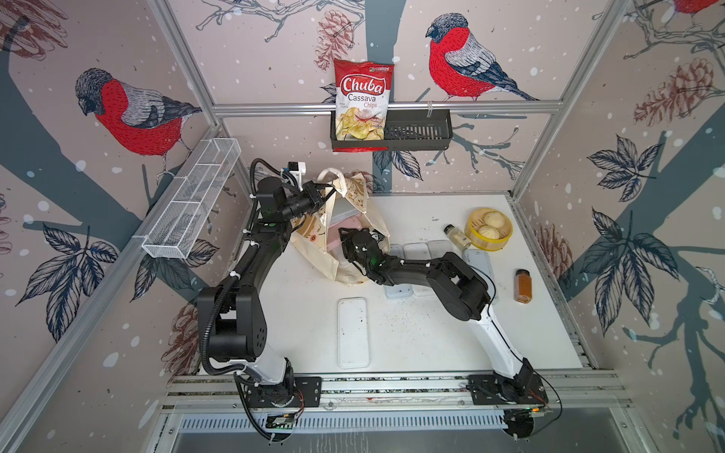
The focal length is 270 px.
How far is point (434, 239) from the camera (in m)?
1.075
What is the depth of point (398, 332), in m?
0.854
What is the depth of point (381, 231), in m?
0.879
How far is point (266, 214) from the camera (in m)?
0.667
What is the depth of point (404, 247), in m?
1.026
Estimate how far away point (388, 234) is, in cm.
88.3
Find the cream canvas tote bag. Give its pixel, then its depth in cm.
(310, 231), 88.1 cm
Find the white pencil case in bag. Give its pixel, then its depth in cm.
(352, 312), 86.8 cm
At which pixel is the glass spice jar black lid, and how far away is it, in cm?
(456, 236), 104.1 cm
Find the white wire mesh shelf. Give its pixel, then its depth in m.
(210, 174), 0.871 m
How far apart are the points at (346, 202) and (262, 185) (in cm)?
24.2
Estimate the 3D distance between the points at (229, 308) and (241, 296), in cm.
6.6
